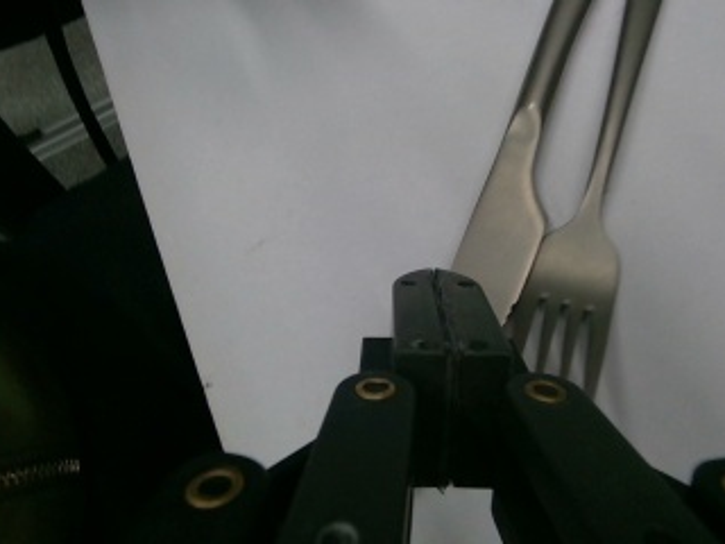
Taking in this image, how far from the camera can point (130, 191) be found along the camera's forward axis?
0.686 ft

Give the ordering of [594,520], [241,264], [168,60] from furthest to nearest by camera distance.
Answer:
1. [168,60]
2. [241,264]
3. [594,520]

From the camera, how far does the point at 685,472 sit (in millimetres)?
109

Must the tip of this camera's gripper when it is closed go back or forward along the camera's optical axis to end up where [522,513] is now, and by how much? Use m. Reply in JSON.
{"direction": "back", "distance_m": 0.047}

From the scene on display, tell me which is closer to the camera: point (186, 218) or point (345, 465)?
point (345, 465)

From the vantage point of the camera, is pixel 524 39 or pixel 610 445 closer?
pixel 610 445

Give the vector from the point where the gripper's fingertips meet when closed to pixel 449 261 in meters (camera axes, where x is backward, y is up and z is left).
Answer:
(-0.031, 0.009, -0.012)

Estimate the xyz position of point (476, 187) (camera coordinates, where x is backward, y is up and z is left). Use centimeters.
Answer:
(-15.0, 2.6, -3.5)

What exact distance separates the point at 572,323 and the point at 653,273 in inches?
1.04

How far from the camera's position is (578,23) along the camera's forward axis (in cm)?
16.1

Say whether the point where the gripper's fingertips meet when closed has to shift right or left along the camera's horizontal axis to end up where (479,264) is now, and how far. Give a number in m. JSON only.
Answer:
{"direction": "right", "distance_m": 0.020}

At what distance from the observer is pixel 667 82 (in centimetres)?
14.8

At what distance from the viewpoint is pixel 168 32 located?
0.704 ft

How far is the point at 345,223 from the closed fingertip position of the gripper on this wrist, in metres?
0.053

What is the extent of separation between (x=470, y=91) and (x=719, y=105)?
0.074 meters

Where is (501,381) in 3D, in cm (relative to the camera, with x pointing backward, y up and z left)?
(-7.3, -1.6, -2.1)

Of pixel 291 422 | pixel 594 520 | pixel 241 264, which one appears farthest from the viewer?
pixel 241 264

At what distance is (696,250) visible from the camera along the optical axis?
127 millimetres

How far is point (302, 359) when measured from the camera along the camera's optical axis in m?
0.142

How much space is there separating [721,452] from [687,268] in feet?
0.150

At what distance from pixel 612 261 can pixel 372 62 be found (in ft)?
0.360

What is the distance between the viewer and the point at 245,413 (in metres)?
0.140

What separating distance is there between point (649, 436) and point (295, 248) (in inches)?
4.31

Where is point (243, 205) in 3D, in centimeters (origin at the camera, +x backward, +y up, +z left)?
(-16.9, 2.3, 4.0)

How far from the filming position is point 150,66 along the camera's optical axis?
0.209 metres

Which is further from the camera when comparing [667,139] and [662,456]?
[667,139]
